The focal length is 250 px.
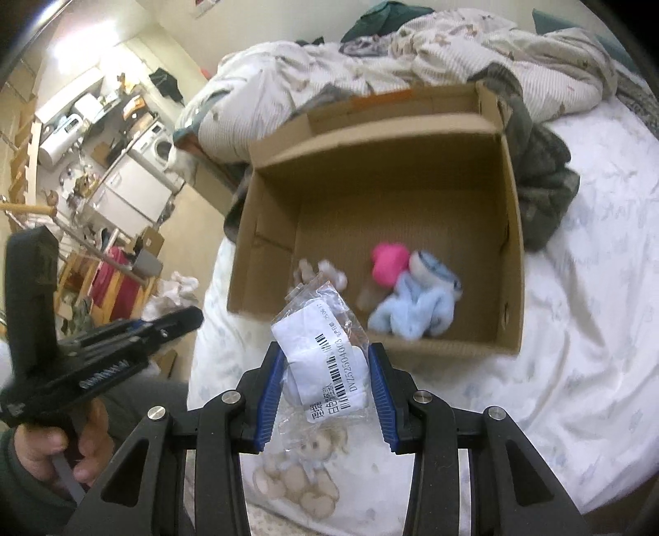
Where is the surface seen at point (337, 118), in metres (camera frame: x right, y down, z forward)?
(0.016, -0.280, 0.360)

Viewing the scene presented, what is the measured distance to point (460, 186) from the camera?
253 mm

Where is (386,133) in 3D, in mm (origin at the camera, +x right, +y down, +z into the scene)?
(57, -148, 211)

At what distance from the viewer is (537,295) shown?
210 millimetres

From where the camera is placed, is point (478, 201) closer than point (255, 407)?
No

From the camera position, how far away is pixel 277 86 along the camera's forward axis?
511mm

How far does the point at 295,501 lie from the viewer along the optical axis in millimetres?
216

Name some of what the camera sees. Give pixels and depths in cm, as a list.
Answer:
- box [396,197]: 30.1 cm
- white barcode label [325,353]: 11.5 cm

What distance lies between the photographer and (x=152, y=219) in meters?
2.12

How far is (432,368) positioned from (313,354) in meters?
0.17

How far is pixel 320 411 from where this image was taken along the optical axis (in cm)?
11.5

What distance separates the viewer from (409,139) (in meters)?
0.20

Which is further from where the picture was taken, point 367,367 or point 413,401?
point 367,367

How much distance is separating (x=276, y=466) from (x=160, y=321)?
22.1cm

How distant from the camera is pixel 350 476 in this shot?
8.32 inches

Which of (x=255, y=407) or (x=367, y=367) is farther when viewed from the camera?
(x=367, y=367)

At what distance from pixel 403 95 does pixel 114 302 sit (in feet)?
5.74

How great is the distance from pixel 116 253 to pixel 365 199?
7.098ft
